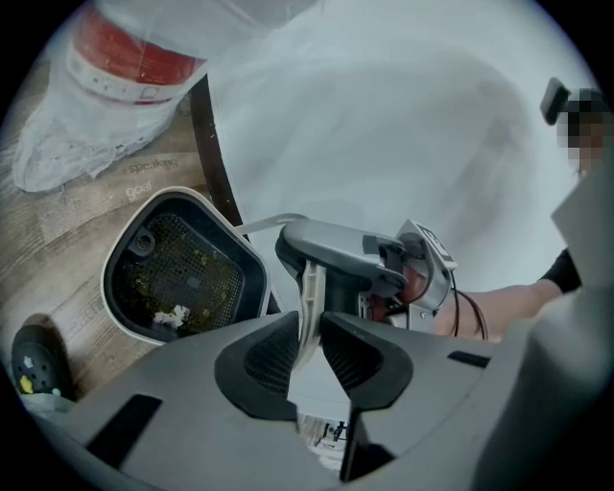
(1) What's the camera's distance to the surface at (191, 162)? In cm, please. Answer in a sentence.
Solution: The estimated depth of the surface at (191, 162) from the camera is 29.9 centimeters.
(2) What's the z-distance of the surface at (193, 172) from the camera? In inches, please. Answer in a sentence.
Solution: The distance between the lens and the surface at (193, 172) is 12.2 inches.
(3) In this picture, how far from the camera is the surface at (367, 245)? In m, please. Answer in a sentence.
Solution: The camera is separated from the surface at (367, 245) by 0.104 meters.
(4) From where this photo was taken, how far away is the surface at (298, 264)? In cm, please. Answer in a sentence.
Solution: The surface at (298, 264) appears at a camera distance of 12.1 centimeters.
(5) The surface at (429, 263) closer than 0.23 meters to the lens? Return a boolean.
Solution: True
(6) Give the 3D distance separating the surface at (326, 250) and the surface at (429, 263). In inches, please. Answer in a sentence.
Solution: The distance separating the surface at (326, 250) and the surface at (429, 263) is roughly 3.5 inches.
